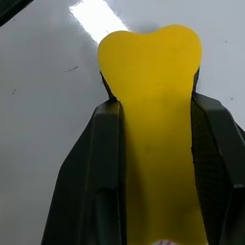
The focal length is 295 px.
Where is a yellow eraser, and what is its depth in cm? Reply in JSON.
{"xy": [152, 94], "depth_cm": 9.4}
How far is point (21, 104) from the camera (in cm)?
10.7
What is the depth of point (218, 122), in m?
0.075
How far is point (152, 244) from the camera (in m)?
0.093
